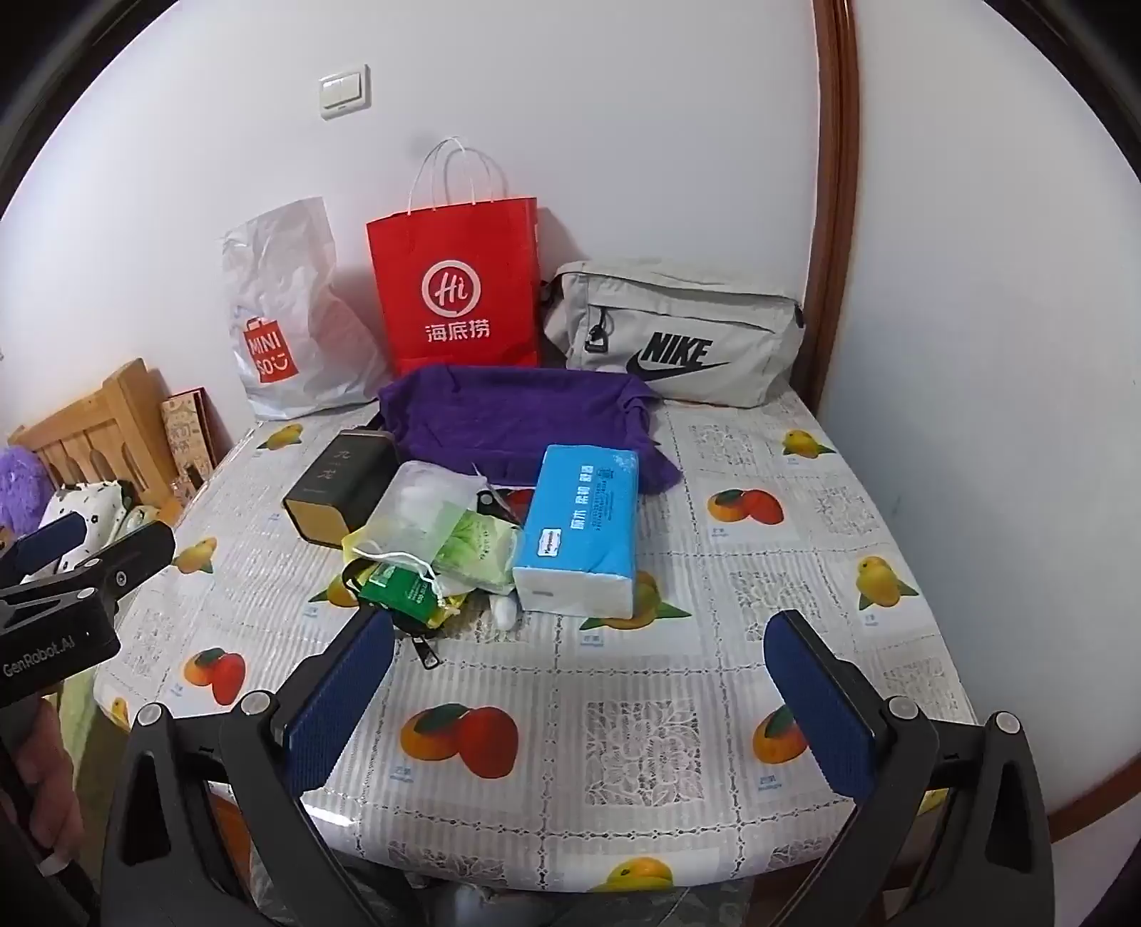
Do you know how wide the blue tissue box is? 8.5 centimetres
Tell me the distance from the viewpoint to the red paper bag near (457, 272). 54.2 centimetres
distance camera the purple cloth near (493, 420) 56.5 centimetres
